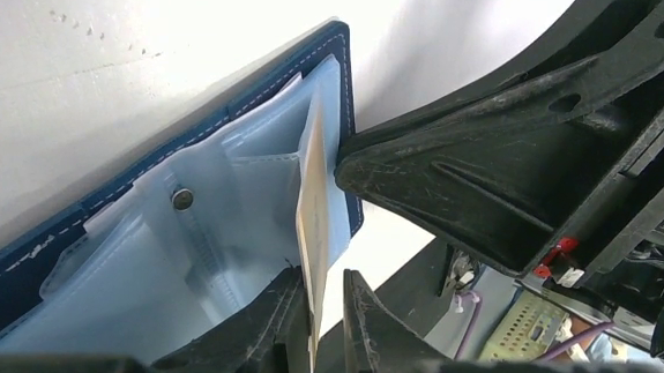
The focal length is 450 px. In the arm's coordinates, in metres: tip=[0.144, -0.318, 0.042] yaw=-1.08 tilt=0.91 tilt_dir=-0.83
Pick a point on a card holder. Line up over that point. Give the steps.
Card holder: pixel (156, 273)
Spot straight below the gripper: (260, 234)
Gap right in the image ~ -0.041 m
Gap up in the image ~ 0.016 m, after correcting for the viewing angle (in raw pixels, the point is below the landing spot)
Image right, in the arm's axes = (cos(yaw), sin(yaw)) = (cos(-1.08), sin(-1.08)) = (0.471, -0.882)
Image up, in the arm's axes = (-sin(yaw), cos(yaw)) = (0.882, 0.471)
Move = gap right * image right + gap up * image up = -0.041 * (0.471, -0.882) + 0.016 * (0.882, 0.471) = (-0.005, 0.044) m
Goal = tip + move = (0.144, -0.318) + (-0.005, 0.044) = (0.139, -0.274) m
Distance to move = sqrt((-0.005)**2 + 0.044**2) = 0.044 m
Lined up to begin with (within 0.02 m)? 0.044 >= 0.02, so no
